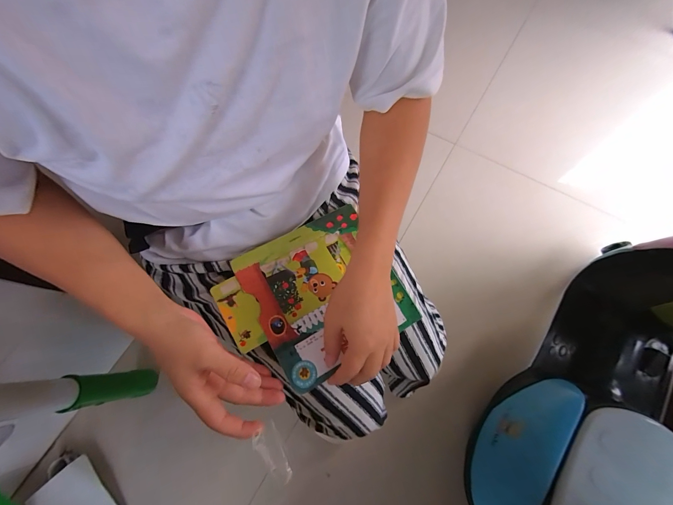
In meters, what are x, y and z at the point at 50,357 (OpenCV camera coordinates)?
(-0.572, 0.210, 0.594)

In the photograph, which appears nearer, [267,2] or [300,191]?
[267,2]

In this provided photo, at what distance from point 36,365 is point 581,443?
99.3 centimetres

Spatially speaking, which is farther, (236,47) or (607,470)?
(607,470)

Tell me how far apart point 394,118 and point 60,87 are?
0.877 feet

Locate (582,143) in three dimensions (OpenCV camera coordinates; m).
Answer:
(1.207, -0.534, 1.454)

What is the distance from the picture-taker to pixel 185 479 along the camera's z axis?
77.6cm

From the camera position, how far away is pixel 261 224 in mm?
373

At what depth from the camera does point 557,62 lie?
4.638ft

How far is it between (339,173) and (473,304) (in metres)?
0.84

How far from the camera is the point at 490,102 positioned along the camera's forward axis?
1.56 metres

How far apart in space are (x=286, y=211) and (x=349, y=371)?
21.0cm

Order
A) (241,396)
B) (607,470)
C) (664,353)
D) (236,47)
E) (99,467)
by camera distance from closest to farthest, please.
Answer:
1. (236,47)
2. (241,396)
3. (607,470)
4. (664,353)
5. (99,467)

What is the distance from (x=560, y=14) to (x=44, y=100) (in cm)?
191.3

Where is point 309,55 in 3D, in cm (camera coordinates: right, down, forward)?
(-2.0, -14.5, 21.9)

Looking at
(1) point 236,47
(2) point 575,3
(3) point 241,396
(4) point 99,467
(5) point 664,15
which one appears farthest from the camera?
(2) point 575,3

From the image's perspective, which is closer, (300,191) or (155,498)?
(300,191)

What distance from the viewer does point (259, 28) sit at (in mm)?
189

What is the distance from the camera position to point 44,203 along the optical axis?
0.939 feet

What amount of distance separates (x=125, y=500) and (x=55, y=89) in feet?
3.23

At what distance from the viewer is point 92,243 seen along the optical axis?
0.30 meters

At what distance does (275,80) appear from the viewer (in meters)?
0.22

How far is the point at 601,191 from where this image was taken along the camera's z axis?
4.294 ft
